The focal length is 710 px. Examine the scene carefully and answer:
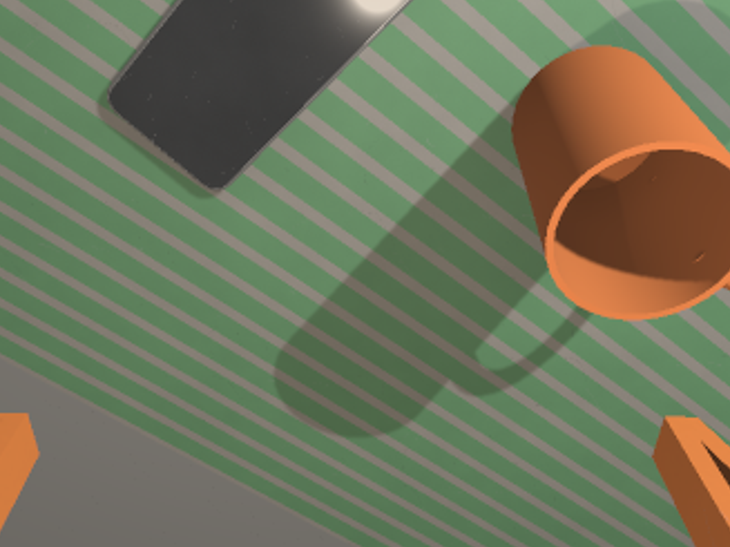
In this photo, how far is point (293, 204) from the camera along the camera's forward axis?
0.398m

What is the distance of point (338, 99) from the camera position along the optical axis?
1.192 ft

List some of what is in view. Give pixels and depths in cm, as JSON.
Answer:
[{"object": "phone", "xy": [269, 21], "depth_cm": 33.6}, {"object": "mug", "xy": [639, 206], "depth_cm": 34.6}]

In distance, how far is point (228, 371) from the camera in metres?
0.469

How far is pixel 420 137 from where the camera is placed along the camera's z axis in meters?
0.372

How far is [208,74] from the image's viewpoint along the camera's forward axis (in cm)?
35.2

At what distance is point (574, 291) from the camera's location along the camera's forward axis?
0.933 feet

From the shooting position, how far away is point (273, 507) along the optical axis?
1.534 meters
